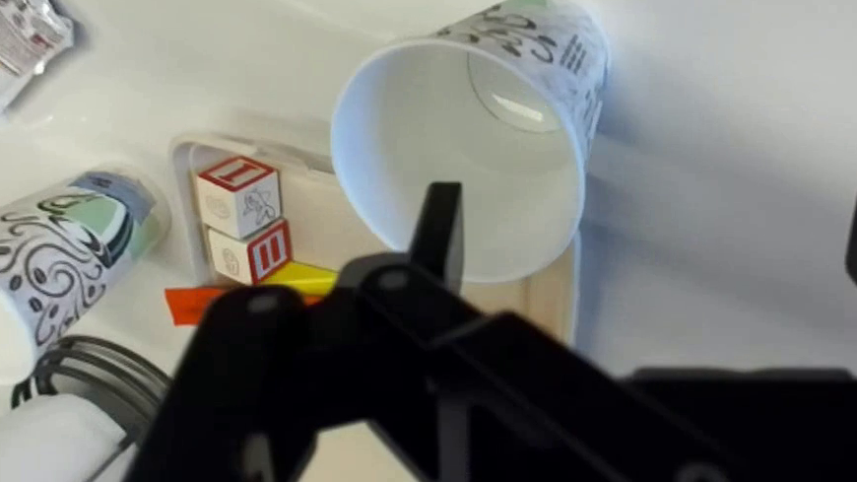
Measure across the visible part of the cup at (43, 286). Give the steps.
Real size: about 7.6 cm
Edges: (11, 203), (62, 334)
Apparent size = sqrt((62 - 11)^2 + (334 - 203)^2) = 141 px
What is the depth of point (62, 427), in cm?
48.0
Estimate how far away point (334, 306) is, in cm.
11.6
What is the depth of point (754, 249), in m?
0.34
